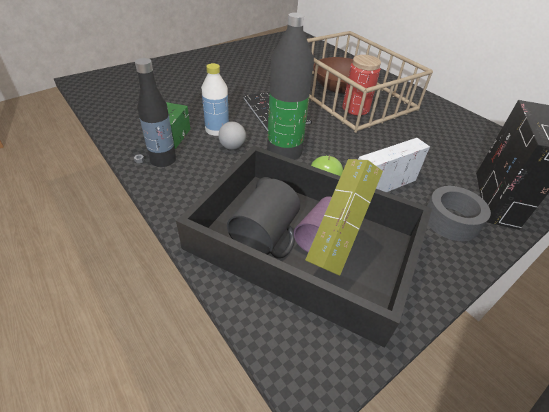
I want to know how far the box @ (x=344, y=215) is from the camera.
Answer: 21.7 inches
How far into the scene is the point at (x=245, y=406), counting from the camera?
Answer: 44.3 inches
From the camera, how far is the point at (x=4, y=384)?
Answer: 44.6 inches
Identify whichever of the point at (x=531, y=95) and the point at (x=55, y=376) lies farther from the camera.
Answer: the point at (x=55, y=376)
please estimate depth for the point at (x=381, y=353)
Answer: 20.9 inches
Give the depth of the point at (x=44, y=406) relative to the camera.
Answer: 43.1 inches
What's the camera depth reading for the point at (x=523, y=136)?
Answer: 26.3 inches
